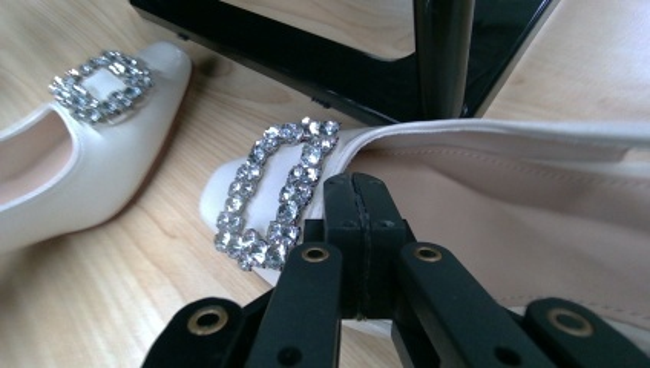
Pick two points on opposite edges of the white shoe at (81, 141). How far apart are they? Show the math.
Actual span: about 6.7 cm
Opposite edges: (46, 105), (133, 194)
Apparent span = sqrt((133 - 46)^2 + (194 - 105)^2) = 124 px
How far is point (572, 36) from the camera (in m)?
0.145
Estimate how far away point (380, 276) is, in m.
0.077
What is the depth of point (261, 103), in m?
0.187
